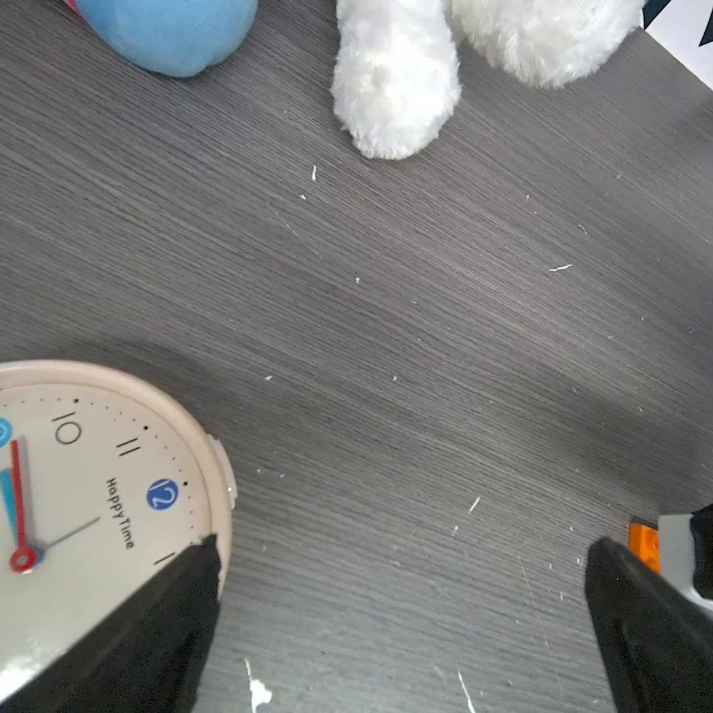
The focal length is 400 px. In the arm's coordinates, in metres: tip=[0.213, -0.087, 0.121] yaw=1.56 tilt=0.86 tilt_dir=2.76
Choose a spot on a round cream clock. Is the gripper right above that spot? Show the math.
Round cream clock: at (0, 524)
Where the gripper would land: (304, 527)
Gap right in the image ≈ -0.107 m
Gap up in the image ≈ 0.007 m
Image right, in the arm's axes = (cos(yaw), sin(yaw)) = (cos(1.56), sin(1.56)) = (0.011, 1.000)
Image up, in the arm's axes = (-sin(yaw), cos(yaw)) = (-1.000, 0.011)
Move = gap right × image right + gap up × image up = -0.107 × (0.011, 1.000) + 0.007 × (-1.000, 0.011) = (-0.008, -0.107) m
Goal = tip + move = (0.213, -0.087) + (-0.008, -0.107) = (0.205, -0.194) m
Length of the move = √((-0.008)² + (-0.107)²) = 0.107 m
Lined up (within 0.02 m)? 0.107 ≥ 0.02, so no
